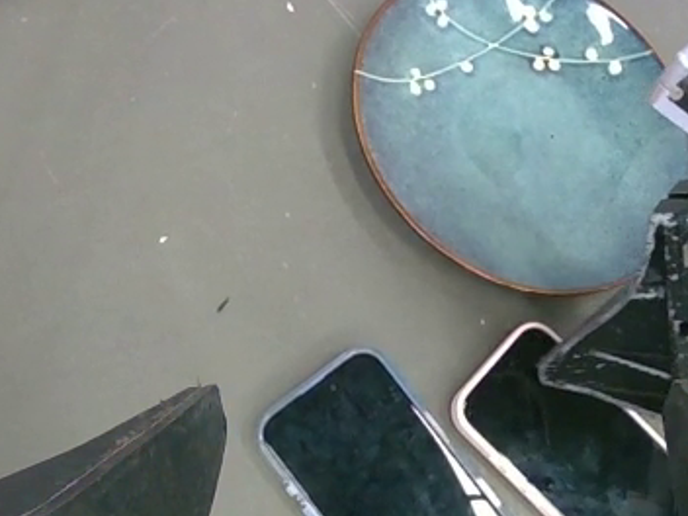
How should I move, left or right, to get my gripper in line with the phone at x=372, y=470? Left, as far as I can tell.
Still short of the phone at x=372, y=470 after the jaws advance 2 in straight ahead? yes
